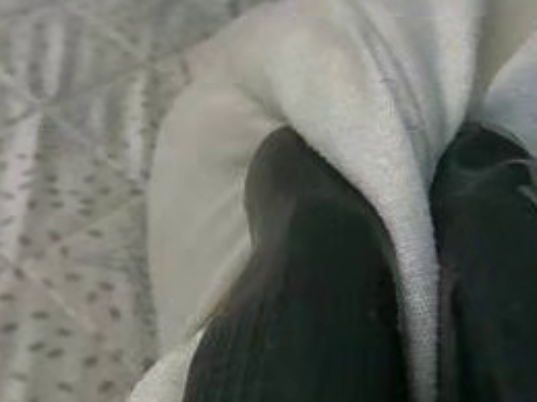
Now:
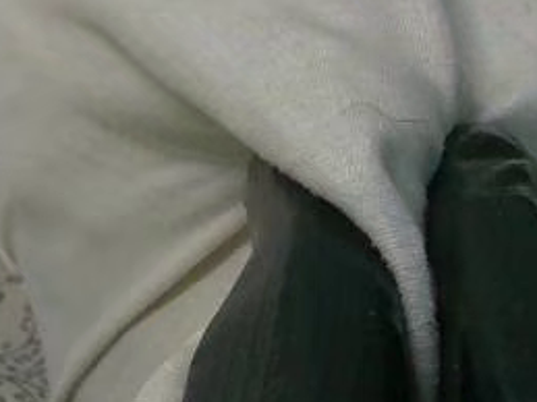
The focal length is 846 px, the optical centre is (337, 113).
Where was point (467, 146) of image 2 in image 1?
on the gripper
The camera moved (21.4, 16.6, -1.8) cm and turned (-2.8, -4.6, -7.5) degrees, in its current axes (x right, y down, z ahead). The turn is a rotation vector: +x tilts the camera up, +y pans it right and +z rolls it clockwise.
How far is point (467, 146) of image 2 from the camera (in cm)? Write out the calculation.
Match in image 1: it moves with the camera, so can't triangulate
Depth ≈ 8.4 cm
